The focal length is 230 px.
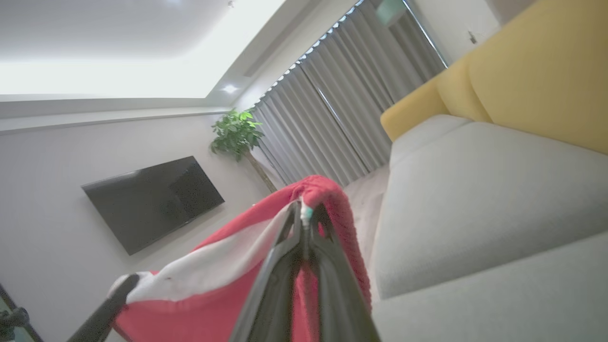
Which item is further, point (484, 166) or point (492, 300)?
point (484, 166)

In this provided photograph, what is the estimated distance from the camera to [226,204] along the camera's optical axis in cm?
300.9

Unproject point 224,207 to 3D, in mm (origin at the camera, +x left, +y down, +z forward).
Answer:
(1015, 223, 2965)

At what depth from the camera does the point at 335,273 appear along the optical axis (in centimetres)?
6.7

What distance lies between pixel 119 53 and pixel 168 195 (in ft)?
4.787

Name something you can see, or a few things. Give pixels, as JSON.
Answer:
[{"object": "garment", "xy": [228, 285]}]

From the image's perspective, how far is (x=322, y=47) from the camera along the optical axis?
3.335 metres

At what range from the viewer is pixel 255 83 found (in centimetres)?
379.3

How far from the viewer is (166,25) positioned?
228.1cm

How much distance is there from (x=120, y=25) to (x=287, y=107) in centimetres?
227.0

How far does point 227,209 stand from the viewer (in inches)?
117.22

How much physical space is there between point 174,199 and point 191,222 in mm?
298

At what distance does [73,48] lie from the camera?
1894mm

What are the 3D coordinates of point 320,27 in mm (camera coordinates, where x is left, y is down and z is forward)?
(-225, -2238, 3193)

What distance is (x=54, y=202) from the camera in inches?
69.36

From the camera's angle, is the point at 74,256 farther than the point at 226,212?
No

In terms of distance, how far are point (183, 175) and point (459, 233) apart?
2.785 meters
